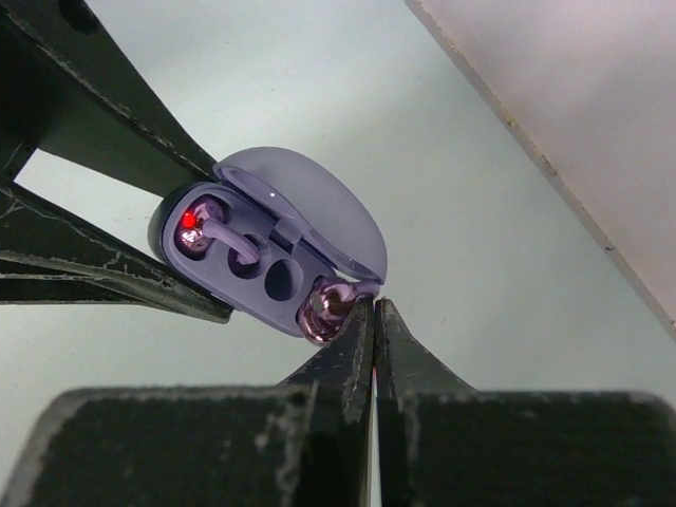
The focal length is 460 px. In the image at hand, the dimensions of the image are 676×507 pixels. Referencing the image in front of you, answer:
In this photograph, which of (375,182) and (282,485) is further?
(375,182)

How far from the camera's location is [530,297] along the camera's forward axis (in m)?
0.524

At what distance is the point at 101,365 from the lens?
0.417 m

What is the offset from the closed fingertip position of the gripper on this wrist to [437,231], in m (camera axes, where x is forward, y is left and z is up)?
(0.367, -0.103, 0.043)

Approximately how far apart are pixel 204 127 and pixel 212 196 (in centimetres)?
39.5

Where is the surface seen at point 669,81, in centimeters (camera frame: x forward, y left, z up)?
(40.9, -31.9, 16.6)

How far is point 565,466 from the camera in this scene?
0.030 m

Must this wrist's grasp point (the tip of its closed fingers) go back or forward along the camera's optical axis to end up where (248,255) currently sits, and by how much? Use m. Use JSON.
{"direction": "back", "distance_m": 0.026}

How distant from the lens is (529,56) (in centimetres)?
51.2

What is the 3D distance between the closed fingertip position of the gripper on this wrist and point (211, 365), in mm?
326

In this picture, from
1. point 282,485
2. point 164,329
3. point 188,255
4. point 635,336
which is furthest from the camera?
point 635,336

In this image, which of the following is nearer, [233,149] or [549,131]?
[233,149]

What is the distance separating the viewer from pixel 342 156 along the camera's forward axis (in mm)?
512

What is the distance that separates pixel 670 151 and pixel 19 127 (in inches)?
21.38

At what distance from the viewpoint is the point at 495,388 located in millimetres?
489

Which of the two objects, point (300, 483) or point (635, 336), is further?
point (635, 336)

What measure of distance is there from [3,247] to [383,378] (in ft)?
0.274

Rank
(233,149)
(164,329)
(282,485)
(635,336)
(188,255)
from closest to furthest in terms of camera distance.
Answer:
(282,485) < (188,255) < (164,329) < (233,149) < (635,336)

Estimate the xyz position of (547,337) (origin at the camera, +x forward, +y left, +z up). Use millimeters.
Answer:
(517, -248, -99)

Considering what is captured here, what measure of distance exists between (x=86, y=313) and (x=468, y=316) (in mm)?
380

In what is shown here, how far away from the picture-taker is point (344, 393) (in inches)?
2.92

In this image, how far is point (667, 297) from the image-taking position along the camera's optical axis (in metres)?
0.552

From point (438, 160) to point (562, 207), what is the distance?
17.8 centimetres

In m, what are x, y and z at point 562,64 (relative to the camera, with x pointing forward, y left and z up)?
(0.486, -0.251, 0.211)

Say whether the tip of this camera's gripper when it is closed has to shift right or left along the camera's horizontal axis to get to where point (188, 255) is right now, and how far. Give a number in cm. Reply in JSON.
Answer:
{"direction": "left", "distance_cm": 5.1}

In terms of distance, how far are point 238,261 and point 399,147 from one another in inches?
17.09

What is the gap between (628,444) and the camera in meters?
0.030
